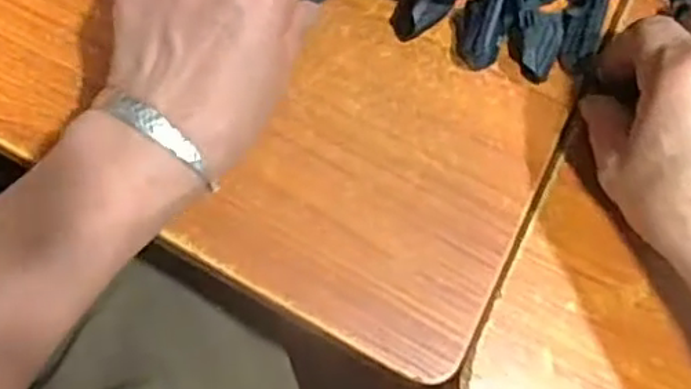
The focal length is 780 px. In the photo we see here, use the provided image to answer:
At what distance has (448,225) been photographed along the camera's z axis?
390mm

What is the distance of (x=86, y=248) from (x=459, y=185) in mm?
189

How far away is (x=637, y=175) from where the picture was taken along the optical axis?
1.112 ft

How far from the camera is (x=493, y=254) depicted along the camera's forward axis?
15.37 inches

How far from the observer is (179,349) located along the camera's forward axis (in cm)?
47.2

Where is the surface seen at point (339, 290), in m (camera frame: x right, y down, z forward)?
(-0.004, 0.045, 0.378)

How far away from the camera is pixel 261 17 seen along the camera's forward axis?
0.310m

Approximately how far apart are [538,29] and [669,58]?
0.080 m

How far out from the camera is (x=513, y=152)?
40.4cm

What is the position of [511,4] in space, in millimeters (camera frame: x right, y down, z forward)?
(84, -98, 409)

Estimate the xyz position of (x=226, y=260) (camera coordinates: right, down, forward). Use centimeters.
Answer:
(-5.7, 3.1, 37.1)

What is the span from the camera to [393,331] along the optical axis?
0.377m

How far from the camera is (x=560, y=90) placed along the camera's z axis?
0.415 meters

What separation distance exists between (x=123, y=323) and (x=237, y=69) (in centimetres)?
22.4

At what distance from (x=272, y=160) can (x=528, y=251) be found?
13.0 cm

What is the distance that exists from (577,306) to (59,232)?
0.787 feet

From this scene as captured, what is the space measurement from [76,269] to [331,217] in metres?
0.136

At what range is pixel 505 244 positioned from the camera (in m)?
0.393
